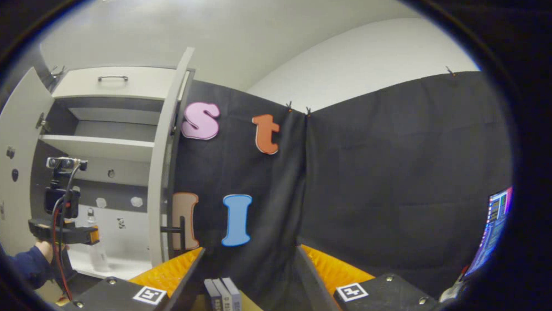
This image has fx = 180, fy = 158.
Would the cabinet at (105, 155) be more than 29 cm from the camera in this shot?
yep
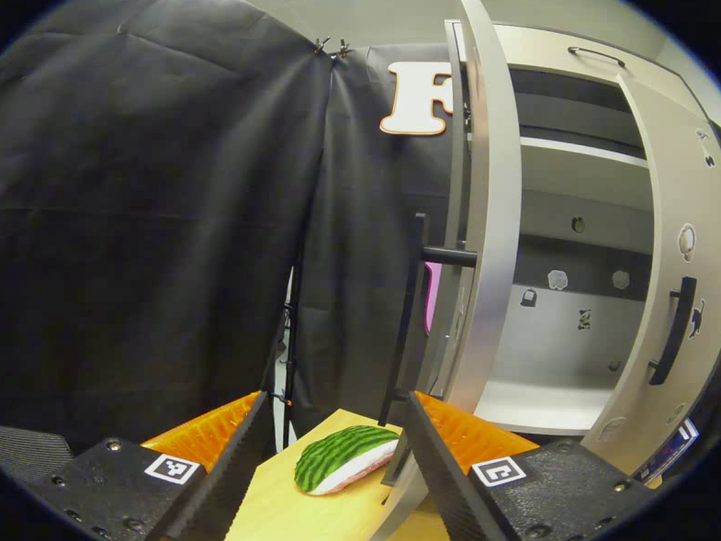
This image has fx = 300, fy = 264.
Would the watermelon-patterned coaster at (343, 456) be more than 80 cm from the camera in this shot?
nope
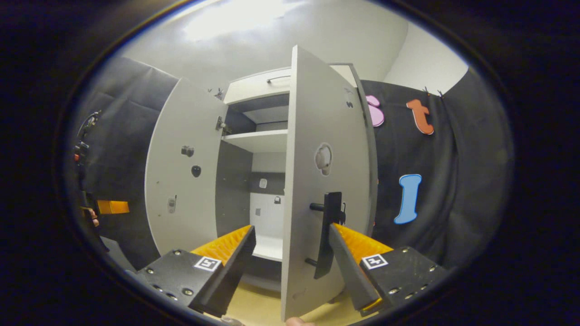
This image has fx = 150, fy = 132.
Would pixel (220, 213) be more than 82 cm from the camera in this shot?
nope
